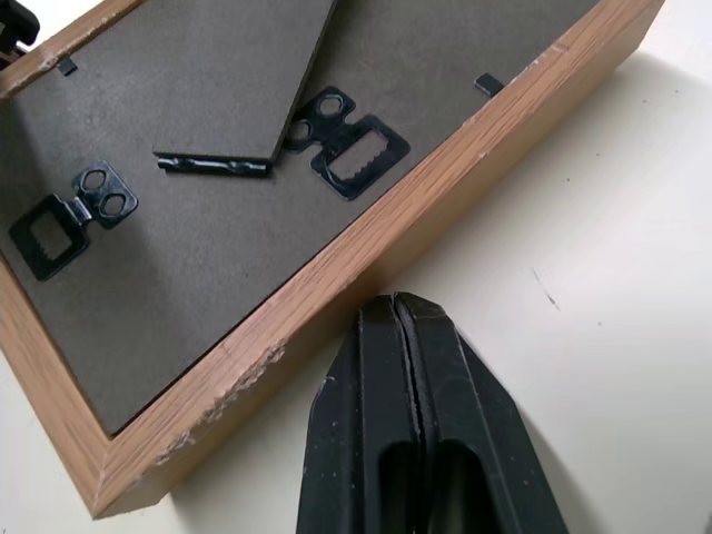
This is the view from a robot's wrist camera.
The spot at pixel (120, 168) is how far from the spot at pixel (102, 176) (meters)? ~0.005 m
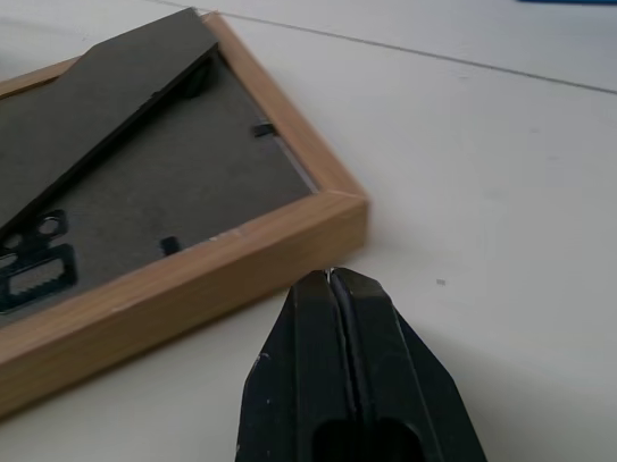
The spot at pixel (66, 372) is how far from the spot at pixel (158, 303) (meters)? ~0.029 m
